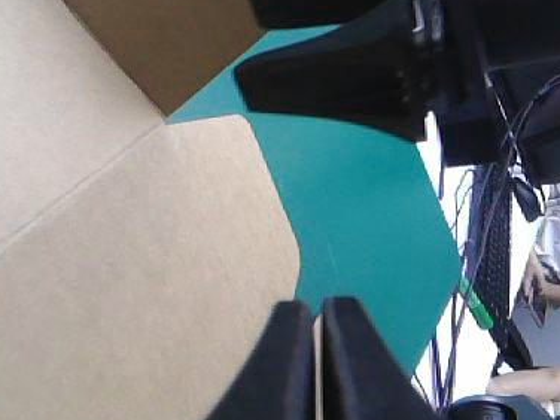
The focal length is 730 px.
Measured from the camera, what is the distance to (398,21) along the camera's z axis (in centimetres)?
25.8

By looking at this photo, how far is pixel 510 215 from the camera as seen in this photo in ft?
4.890

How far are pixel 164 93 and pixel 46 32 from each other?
0.074 metres

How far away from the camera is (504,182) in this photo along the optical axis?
1.443m

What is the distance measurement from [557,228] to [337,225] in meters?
1.664

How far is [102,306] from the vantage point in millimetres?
366

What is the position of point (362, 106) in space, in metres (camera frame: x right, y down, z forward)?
(0.032, -0.040, 0.281)

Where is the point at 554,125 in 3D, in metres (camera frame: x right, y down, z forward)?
(0.379, -0.116, 1.000)

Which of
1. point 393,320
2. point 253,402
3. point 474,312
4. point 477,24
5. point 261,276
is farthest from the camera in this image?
point 474,312

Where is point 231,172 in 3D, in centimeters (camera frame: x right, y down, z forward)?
(-3.2, -2.5, 48.9)

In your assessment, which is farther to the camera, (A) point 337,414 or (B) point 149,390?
(B) point 149,390

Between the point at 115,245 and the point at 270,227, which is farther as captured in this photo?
the point at 270,227

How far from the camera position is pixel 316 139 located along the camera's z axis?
24.22 inches

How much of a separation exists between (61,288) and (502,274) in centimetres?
112.8

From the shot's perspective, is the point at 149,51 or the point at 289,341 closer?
the point at 289,341

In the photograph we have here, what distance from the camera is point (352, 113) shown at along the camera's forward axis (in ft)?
0.933

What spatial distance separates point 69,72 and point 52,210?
8.0 cm

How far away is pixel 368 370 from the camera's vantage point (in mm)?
93

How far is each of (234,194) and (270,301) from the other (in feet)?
0.244

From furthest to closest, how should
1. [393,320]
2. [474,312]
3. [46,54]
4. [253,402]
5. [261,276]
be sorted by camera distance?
[474,312] > [393,320] > [261,276] > [46,54] > [253,402]

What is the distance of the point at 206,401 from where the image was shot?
0.411 metres

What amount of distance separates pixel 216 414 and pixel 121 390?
0.292 metres

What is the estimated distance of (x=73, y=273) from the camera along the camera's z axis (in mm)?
356
